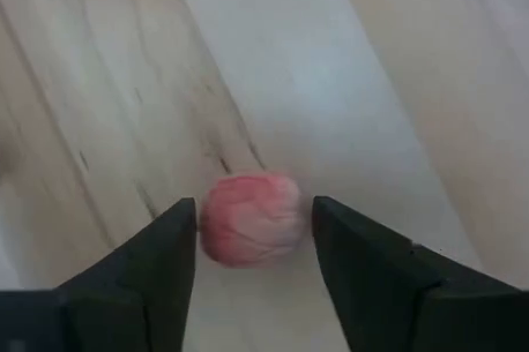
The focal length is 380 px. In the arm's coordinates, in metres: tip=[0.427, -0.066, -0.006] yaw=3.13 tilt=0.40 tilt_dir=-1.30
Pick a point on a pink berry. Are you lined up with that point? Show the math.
Pink berry: at (250, 219)
Where the gripper would land: (256, 211)
Offset right in the image: about -0.001 m
Offset up in the image: about 0.000 m
Image right, in the arm's axes = (cos(yaw), sin(yaw)) = (cos(3.13), sin(3.13)) = (-1.000, 0.012)
Image up, in the arm's axes = (-sin(yaw), cos(yaw)) = (-0.012, -1.000)
Move = offset right * image right + offset up * image up = -0.001 * (-1.000, 0.012) + 0.000 * (-0.012, -1.000) = (0.001, 0.000) m
Target = tip + move = (0.427, -0.066) + (0.001, 0.000) = (0.428, -0.066) m
Distance to move = sqrt(0.001^2 + 0.000^2) = 0.001 m
Lined up (within 0.02 m)? 0.001 < 0.02, so yes
